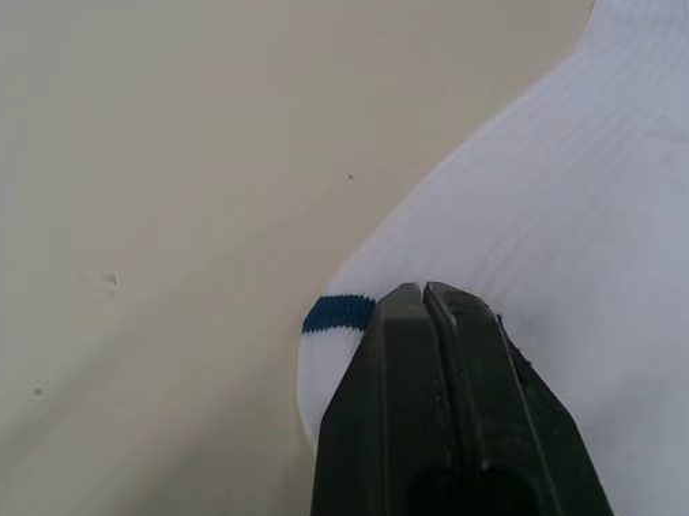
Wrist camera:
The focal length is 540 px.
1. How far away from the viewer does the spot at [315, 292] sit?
The z-distance from the camera to the spot at [315, 292] is 10.3 centimetres.
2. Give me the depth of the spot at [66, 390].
The spot at [66, 390] is at a depth of 10.0 centimetres.
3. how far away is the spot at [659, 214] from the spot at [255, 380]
The spot at [659, 214] lies at a distance from the spot at [255, 380] of about 9.0 centimetres.
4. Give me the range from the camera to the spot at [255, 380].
The z-distance from the camera to the spot at [255, 380] is 9.7 centimetres.
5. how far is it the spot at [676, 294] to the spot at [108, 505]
The actual distance between the spot at [676, 294] and the spot at [108, 505] is close to 10.9 centimetres.
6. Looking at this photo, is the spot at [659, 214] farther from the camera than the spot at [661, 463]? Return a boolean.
True
